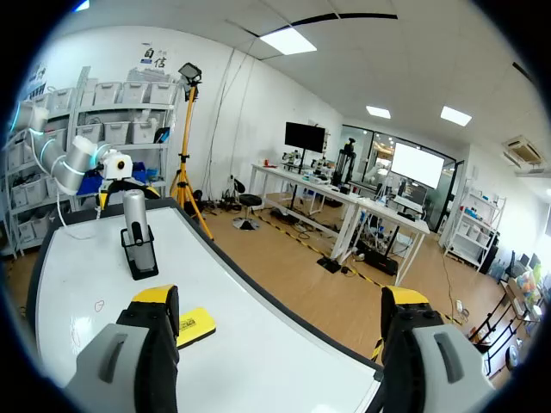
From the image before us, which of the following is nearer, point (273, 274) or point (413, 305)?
point (413, 305)

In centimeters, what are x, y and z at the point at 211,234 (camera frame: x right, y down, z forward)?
(-78.5, 27.2, 196.6)

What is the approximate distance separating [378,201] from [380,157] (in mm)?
4074

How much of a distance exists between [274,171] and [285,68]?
2.243 meters

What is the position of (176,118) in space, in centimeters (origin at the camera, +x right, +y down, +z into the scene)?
(-137.7, -122.6, 189.4)

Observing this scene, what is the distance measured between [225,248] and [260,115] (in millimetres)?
2420

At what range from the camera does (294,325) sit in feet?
1.002

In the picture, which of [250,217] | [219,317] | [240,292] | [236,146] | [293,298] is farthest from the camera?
[236,146]

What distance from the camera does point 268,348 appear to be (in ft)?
0.822

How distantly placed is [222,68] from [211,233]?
7.972 ft

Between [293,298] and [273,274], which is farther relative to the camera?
[273,274]

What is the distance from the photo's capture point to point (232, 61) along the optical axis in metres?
2.076

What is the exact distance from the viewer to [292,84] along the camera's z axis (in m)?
3.201

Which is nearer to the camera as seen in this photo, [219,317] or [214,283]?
[219,317]

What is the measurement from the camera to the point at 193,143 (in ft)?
7.363

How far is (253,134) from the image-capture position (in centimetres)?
301.3

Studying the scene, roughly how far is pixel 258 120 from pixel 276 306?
3213 millimetres

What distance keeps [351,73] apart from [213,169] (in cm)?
286.6

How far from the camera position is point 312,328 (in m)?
0.312

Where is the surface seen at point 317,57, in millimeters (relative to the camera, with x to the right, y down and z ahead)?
(586, -2412, 2047)

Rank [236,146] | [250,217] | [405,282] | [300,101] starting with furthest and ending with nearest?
[300,101] → [236,146] → [250,217] → [405,282]

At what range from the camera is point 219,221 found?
2.310 m

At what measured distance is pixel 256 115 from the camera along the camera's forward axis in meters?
2.886
